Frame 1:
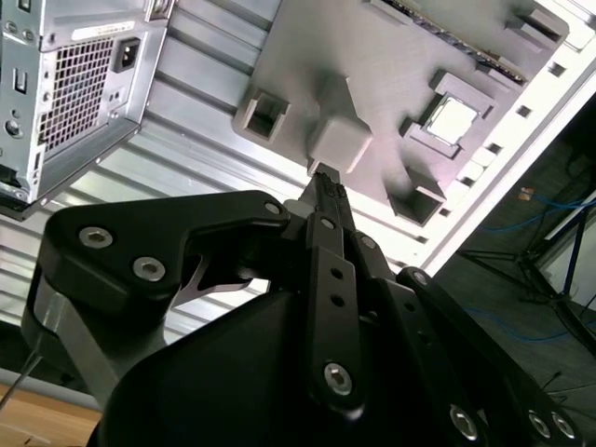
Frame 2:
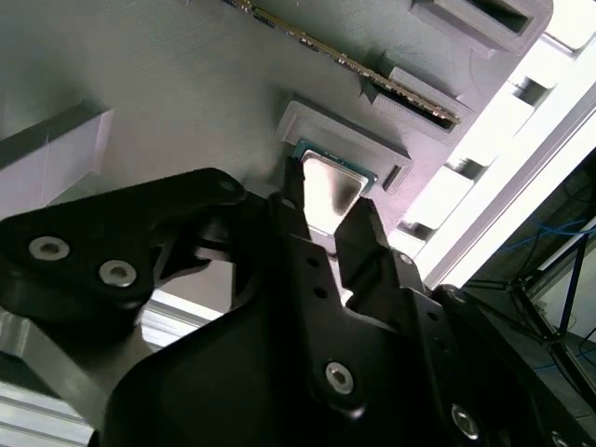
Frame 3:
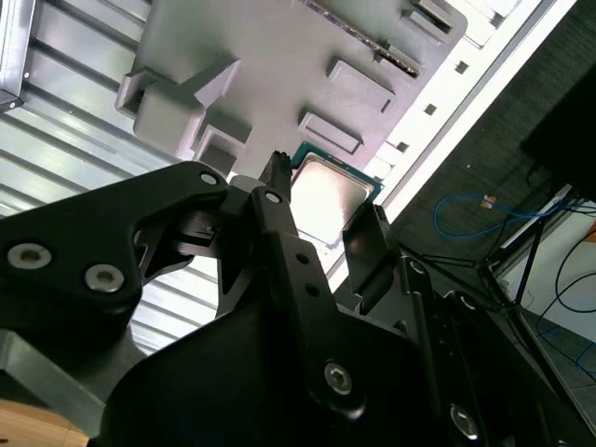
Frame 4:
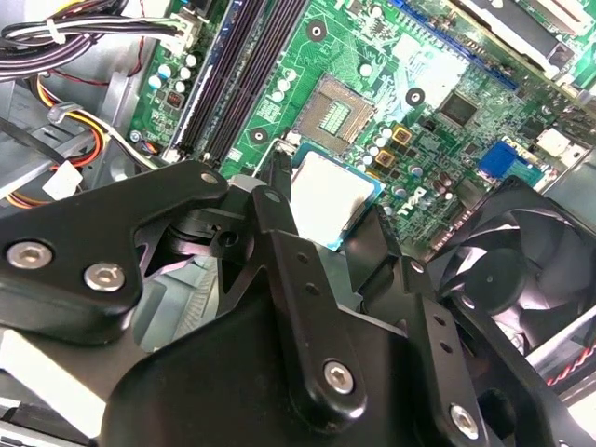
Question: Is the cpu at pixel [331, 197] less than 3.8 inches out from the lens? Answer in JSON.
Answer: {"answer": false}

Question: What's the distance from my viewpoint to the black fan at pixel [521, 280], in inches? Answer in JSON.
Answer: {"answer_in": 6.8}

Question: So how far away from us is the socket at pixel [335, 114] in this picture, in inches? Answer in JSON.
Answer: {"answer_in": 9.6}

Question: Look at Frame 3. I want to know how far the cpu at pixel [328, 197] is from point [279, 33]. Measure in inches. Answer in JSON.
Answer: {"answer_in": 7.8}

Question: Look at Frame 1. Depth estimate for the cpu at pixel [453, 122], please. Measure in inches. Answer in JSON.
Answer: {"answer_in": 12.7}

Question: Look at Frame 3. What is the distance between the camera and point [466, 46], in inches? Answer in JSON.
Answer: {"answer_in": 11.5}

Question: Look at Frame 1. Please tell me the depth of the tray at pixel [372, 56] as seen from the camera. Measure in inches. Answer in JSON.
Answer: {"answer_in": 12.2}

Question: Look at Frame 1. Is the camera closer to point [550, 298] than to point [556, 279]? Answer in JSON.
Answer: {"answer": true}

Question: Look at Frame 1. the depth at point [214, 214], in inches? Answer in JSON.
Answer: {"answer_in": 4.0}

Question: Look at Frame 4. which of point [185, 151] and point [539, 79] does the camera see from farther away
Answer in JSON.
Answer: {"answer": "point [185, 151]"}

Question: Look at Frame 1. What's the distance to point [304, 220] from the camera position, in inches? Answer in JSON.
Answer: {"answer_in": 5.3}

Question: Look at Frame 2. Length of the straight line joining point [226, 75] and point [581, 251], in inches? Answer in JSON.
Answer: {"answer_in": 45.8}

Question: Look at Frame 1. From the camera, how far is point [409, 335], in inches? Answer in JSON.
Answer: {"answer_in": 3.2}

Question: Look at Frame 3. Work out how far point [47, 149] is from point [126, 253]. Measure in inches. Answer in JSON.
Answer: {"answer_in": 14.1}

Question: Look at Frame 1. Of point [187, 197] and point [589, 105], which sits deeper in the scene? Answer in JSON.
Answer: {"answer": "point [589, 105]"}

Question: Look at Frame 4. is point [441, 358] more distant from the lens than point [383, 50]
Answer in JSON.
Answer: {"answer": false}

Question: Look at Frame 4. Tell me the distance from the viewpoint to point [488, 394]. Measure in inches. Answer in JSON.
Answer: {"answer_in": 3.8}

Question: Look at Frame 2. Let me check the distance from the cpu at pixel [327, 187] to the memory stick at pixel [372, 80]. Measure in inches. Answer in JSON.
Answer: {"answer_in": 1.9}

